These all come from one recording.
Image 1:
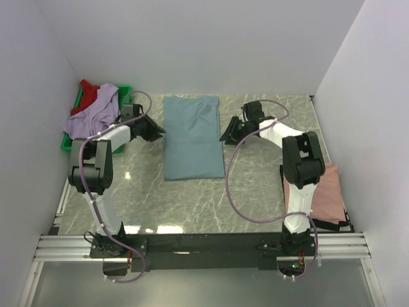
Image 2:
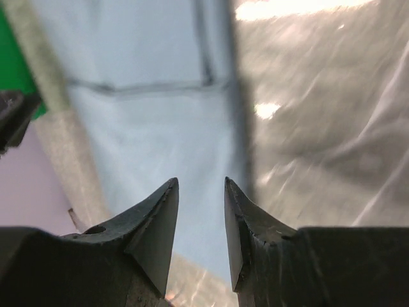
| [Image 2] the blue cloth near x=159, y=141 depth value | 0.251 m |
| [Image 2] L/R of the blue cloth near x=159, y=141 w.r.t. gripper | left |
